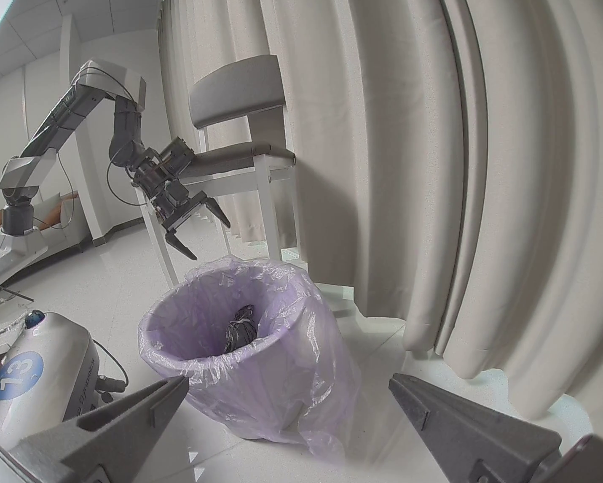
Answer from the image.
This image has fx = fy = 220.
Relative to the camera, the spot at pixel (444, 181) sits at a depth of 279mm.
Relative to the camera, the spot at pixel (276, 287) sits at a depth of 317mm.
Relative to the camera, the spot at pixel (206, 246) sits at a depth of 1242mm.
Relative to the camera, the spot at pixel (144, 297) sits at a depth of 757mm.
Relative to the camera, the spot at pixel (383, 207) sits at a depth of 420mm.
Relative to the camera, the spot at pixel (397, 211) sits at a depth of 416mm.
